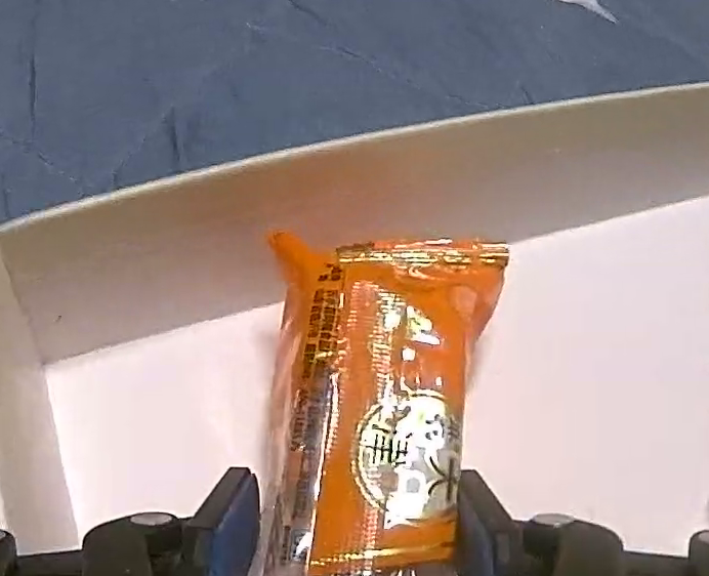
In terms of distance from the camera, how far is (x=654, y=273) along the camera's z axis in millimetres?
231

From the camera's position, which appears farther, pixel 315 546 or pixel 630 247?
pixel 630 247

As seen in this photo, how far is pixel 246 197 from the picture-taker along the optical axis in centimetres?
18.1

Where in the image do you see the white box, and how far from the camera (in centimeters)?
(4, 382), 14.4 centimeters

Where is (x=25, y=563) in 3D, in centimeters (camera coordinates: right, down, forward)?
(-4.4, 3.6, 9.1)

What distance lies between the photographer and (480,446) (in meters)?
0.188

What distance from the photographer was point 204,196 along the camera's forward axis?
0.175m

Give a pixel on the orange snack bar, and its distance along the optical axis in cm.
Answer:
(388,393), 14.2 cm

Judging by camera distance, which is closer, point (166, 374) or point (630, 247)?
point (166, 374)

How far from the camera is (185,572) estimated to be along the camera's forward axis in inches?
3.76

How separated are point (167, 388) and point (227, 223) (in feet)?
0.147

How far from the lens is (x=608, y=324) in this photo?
0.709 ft

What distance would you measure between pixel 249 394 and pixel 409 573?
0.260 ft

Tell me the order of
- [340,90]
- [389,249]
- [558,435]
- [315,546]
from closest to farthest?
[315,546] < [389,249] < [558,435] < [340,90]

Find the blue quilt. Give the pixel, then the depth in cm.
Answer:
(30, 75), 25.2 cm

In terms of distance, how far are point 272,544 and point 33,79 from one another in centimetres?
19.8

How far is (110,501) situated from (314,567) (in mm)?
68

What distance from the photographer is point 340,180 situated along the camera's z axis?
18.9 cm

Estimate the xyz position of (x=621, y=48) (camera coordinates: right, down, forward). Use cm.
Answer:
(11.3, -10.2, 30.1)

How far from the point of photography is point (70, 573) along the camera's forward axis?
0.089 meters
